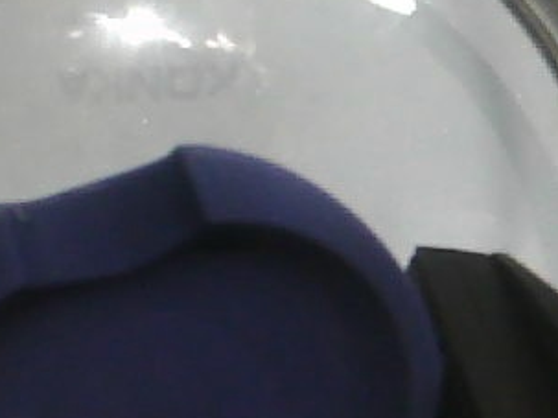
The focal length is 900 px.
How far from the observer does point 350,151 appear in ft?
0.592

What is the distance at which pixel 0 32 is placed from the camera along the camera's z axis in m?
0.158

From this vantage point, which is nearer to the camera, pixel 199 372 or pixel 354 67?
pixel 199 372

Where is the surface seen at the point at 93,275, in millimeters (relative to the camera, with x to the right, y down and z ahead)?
(-16, 6, 80)

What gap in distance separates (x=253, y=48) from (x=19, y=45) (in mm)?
44

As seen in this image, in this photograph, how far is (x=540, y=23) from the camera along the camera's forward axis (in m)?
0.156

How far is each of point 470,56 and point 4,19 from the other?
0.294 ft

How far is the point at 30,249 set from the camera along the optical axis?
0.080 meters

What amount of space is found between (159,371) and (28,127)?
0.303ft

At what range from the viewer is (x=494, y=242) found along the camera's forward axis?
7.39 inches

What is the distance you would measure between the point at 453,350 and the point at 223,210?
1.16 inches

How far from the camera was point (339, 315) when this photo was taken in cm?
8.4

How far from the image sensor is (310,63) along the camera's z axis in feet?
0.574

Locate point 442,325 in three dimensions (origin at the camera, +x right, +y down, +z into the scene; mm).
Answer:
(16, 12, 98)

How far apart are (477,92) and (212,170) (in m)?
0.110

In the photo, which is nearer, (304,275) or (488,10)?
(304,275)

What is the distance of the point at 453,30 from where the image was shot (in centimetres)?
17.6

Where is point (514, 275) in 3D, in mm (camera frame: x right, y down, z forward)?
(25, 7, 103)

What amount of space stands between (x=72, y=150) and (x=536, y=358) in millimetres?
96

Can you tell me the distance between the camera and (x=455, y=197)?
0.185 metres

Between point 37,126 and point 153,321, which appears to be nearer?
point 153,321
